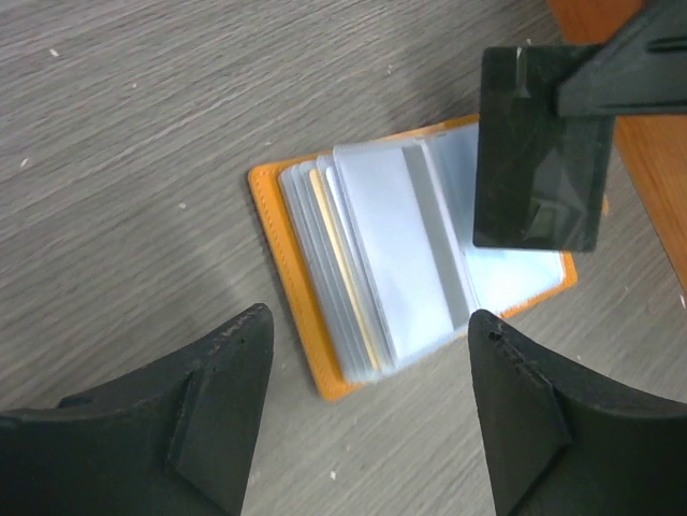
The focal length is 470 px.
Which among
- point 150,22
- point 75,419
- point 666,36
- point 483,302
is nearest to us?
point 75,419

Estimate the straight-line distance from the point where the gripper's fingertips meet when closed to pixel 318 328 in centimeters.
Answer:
5.4

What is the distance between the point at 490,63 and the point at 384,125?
5.7 cm

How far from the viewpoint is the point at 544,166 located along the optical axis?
0.186 meters

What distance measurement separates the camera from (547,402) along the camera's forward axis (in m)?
0.077

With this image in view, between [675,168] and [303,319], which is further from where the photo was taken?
[675,168]

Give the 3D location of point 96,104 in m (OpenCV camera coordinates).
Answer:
(-0.093, -0.058, 0.181)

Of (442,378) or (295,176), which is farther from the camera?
(442,378)

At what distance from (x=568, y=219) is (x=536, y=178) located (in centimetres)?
2.3

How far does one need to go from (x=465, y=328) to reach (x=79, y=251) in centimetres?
15.8

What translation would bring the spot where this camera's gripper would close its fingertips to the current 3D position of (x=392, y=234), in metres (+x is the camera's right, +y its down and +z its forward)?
(0.013, -0.029, 0.046)

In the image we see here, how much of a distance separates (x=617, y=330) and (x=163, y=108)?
0.268 meters

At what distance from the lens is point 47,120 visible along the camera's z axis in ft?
0.577

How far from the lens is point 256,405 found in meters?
0.128

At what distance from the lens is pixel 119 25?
18.5cm

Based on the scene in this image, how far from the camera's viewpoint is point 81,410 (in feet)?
0.226

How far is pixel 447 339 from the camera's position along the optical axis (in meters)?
0.202

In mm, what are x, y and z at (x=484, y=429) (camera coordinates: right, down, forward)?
(38, 46, 122)

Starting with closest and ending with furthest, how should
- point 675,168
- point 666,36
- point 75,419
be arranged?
point 75,419 → point 666,36 → point 675,168

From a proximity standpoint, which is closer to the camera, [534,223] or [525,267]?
[534,223]

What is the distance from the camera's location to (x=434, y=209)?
21.0 centimetres

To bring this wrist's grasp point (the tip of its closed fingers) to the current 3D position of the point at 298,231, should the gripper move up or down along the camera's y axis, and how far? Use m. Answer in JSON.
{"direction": "up", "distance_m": 0.030}

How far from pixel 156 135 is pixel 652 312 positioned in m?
0.294

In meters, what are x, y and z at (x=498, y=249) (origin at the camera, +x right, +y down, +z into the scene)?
(0.077, -0.004, 0.223)

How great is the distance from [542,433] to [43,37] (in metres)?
0.207

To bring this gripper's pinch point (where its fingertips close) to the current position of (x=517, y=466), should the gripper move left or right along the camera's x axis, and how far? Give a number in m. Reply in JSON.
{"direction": "right", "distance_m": 0.028}

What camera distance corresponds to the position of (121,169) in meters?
0.183
